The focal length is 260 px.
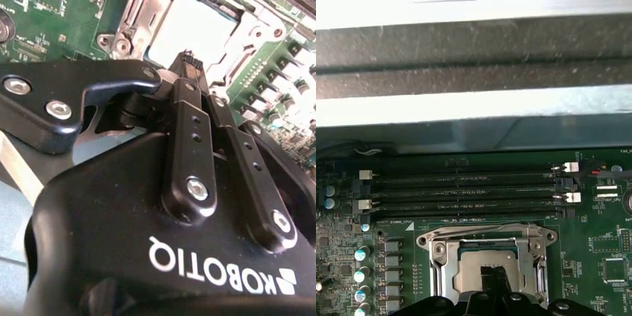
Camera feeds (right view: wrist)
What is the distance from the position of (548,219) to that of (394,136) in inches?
4.86

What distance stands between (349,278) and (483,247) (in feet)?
0.334

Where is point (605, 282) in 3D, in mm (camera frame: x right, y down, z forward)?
(94, 89, 190)

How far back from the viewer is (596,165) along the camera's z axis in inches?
7.03

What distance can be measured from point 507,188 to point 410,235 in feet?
0.261

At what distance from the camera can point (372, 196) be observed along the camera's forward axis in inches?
7.36

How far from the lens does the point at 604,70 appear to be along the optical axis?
0.162 feet

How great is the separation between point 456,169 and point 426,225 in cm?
4.7

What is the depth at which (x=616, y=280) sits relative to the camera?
190 mm

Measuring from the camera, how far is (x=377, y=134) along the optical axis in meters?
0.148

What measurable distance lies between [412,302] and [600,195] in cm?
15.8

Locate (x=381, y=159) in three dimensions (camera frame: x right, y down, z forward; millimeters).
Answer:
(-70, 1, 194)

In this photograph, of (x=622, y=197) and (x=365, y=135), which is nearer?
(x=365, y=135)

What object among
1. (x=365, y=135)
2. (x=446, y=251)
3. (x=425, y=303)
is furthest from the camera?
(x=446, y=251)

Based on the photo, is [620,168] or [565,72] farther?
[620,168]

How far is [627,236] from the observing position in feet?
0.631

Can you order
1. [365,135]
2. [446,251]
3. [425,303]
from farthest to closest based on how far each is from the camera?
[446,251] > [365,135] > [425,303]

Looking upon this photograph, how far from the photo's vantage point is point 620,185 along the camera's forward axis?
0.196 meters

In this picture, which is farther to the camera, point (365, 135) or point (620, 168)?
point (620, 168)

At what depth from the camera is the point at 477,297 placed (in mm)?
100

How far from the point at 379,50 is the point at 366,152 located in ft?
0.469

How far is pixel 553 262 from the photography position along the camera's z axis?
190 millimetres

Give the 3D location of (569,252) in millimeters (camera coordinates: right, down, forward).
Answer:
(69, 69, 191)
